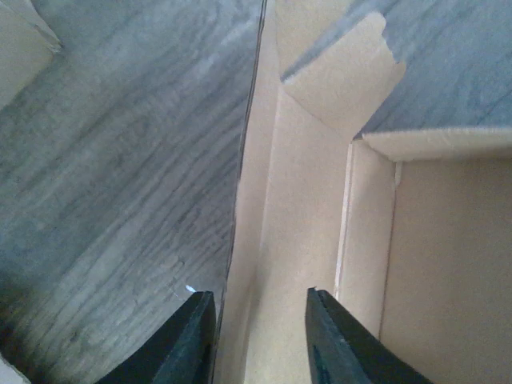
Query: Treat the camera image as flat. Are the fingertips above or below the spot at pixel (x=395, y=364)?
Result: above
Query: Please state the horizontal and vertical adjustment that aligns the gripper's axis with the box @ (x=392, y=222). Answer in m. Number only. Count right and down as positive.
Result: (0.091, 0.036)
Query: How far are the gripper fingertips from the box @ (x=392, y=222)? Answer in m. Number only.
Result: 0.151
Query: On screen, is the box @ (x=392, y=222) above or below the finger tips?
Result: above
